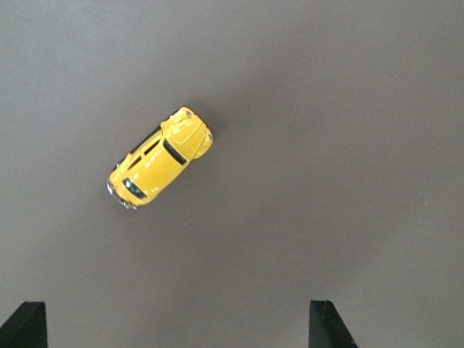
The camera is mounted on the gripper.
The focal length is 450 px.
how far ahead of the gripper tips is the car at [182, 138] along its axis 25.3 centimeters
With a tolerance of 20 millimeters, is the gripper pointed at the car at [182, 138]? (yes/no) no
